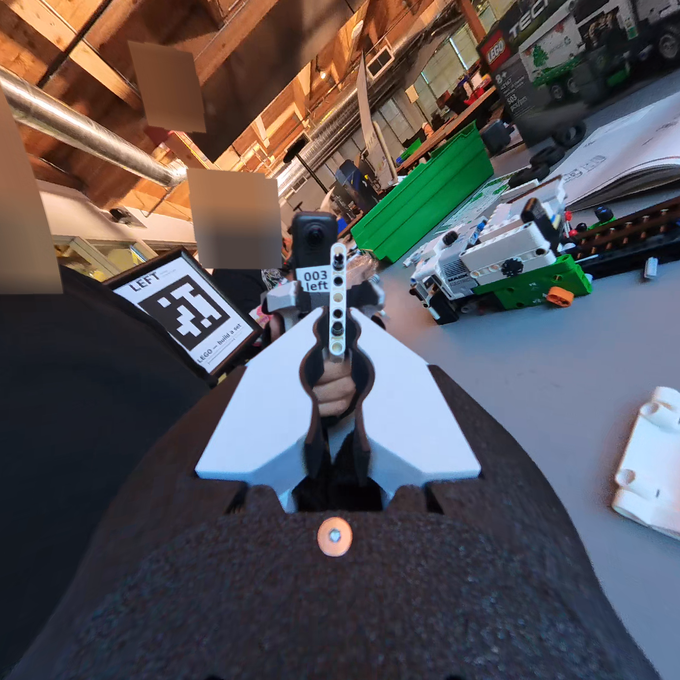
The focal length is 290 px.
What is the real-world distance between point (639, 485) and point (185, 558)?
0.481 feet

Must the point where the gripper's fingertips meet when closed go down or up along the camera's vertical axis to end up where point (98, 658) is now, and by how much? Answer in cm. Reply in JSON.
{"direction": "down", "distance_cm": 5.7}

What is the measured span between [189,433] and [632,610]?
147mm

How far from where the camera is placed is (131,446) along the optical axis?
240 millimetres

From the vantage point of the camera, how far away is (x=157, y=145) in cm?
338.5

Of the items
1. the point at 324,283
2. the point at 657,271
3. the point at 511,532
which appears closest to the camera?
the point at 511,532

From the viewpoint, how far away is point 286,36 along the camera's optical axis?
3409 mm

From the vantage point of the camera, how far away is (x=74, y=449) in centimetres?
21.2

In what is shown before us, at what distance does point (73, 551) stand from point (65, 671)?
0.209m

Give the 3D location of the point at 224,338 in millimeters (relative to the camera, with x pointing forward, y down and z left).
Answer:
(738, -3, 300)

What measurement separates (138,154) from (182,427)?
13.025 ft

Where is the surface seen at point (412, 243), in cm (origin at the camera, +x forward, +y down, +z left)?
(60.1, -20.3, -15.2)

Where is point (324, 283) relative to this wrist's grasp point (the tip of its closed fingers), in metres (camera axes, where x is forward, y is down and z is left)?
(0.144, -0.044, 0.015)

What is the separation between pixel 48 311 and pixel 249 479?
30.4cm

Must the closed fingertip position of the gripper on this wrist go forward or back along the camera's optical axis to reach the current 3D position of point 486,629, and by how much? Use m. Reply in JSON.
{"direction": "back", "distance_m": 0.112}

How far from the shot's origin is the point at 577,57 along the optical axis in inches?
15.51

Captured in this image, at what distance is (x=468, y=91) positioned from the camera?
4.931 metres

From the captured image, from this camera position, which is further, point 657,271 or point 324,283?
point 324,283

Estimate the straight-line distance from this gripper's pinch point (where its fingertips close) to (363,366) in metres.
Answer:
0.059

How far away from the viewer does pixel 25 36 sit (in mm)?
2147

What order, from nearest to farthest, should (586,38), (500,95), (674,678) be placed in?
(674,678) < (586,38) < (500,95)

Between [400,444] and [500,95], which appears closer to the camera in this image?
[400,444]

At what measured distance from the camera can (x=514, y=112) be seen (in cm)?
50.3

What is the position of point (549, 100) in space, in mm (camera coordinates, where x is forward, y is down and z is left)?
(453, -380, -332)

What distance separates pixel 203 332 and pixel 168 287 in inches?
5.23

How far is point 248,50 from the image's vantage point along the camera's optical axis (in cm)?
338.6

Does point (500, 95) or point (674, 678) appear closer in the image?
point (674, 678)
